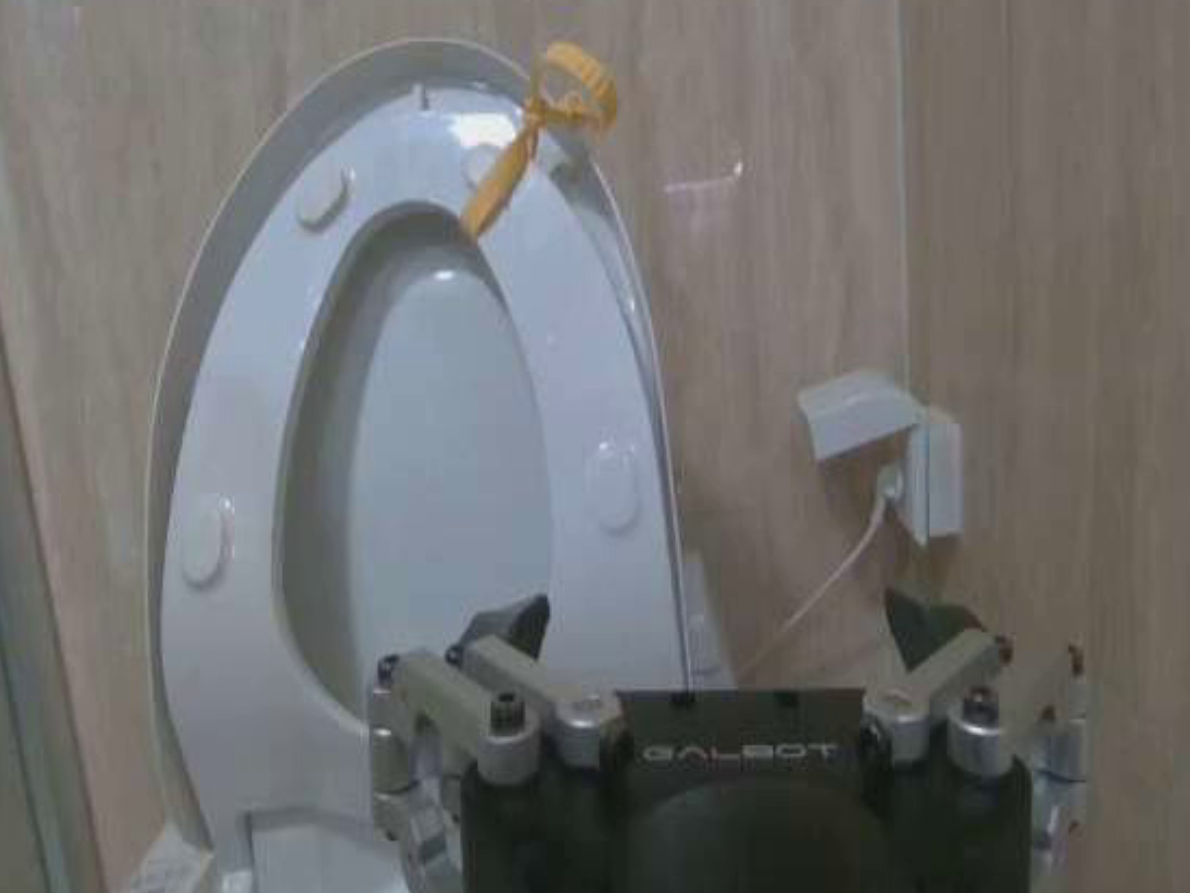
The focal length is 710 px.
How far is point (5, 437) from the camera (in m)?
0.791
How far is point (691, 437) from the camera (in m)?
0.826
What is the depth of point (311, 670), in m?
0.518
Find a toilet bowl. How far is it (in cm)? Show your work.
Position in the image: (409, 437)
Endpoints: (149, 499), (667, 447)
Size in the image = sqrt((667 - 149)**2 + (499 - 447)**2) = 521 px
Actual size ~ 39.6 cm
Depth = focal length * actual size / size in the image = 710 * 39.6 / 521 = 54.0 cm
